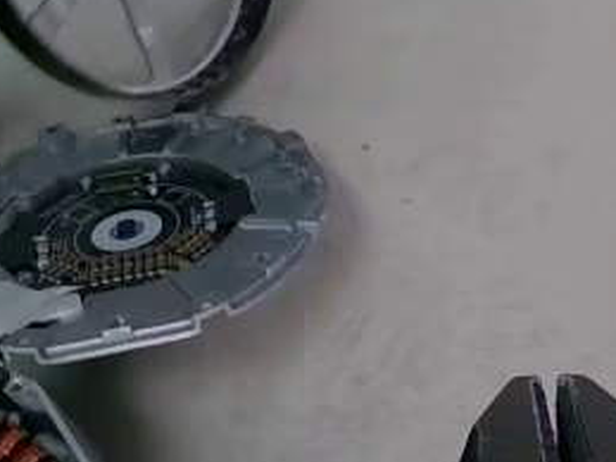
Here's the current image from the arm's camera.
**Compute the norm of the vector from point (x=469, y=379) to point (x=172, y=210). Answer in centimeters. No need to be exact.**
8 centimeters

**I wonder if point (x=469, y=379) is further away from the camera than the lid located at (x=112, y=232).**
no

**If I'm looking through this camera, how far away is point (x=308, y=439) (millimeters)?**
182 millimeters

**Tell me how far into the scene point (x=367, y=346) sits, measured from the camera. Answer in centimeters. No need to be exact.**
19 centimeters

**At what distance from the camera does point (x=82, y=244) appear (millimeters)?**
207 millimeters

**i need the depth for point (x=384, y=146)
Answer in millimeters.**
229 millimeters

